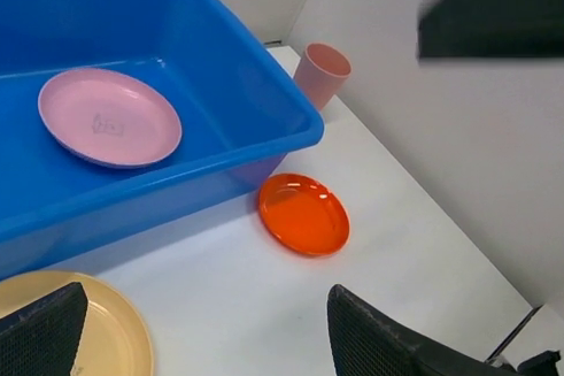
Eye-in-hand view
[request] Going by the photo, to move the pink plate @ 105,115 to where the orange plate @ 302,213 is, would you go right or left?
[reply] right
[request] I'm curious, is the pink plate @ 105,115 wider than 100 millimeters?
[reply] yes
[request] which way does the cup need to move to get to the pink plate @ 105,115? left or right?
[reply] left
